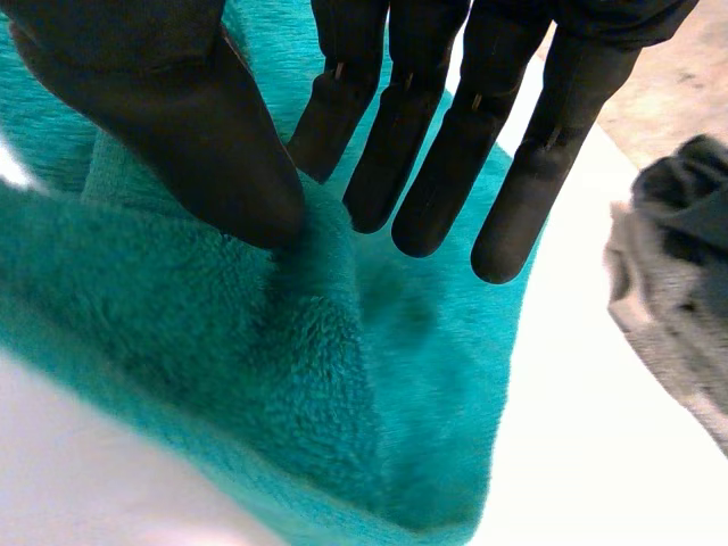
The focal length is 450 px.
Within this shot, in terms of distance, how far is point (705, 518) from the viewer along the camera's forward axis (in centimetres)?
21.9

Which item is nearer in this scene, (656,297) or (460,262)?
(460,262)

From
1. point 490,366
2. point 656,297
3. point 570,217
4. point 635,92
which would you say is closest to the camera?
point 490,366

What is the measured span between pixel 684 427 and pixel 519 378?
0.487 ft

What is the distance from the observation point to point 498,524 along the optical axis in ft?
0.462

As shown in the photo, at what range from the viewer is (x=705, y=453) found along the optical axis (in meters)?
0.257

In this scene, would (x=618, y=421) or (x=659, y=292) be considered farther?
(x=659, y=292)

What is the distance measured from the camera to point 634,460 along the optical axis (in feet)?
0.682

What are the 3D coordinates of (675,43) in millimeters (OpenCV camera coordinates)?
(380, -272, 536)

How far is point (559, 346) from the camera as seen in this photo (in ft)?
0.724

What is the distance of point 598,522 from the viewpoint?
0.170 m

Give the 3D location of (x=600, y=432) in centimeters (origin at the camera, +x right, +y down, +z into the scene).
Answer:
(10.9, 7.5, 20.3)

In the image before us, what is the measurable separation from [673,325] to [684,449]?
6.8cm

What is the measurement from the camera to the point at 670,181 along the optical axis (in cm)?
34.5

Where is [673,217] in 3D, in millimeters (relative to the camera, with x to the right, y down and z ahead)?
(193, -32, 274)

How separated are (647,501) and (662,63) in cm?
55.9

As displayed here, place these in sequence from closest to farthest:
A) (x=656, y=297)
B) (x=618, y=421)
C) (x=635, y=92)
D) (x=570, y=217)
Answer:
1. (x=618, y=421)
2. (x=656, y=297)
3. (x=570, y=217)
4. (x=635, y=92)

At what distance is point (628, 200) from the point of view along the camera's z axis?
0.461 m

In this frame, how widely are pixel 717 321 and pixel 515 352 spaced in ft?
0.470

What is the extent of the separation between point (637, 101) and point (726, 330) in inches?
17.47

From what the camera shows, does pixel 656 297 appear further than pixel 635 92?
No

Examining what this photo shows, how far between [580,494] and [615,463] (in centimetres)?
3.8

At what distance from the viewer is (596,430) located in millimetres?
202
